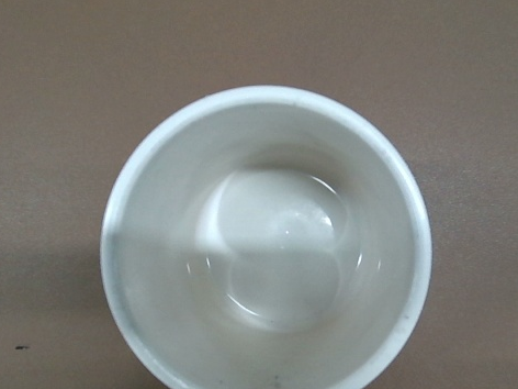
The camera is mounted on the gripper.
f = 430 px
**What's the grasp width for the cup?
Options: 16.3 cm | 9.6 cm**
9.6 cm

**Need depth of the cup from the camera.
Options: 18.6 cm | 40.5 cm**
18.6 cm

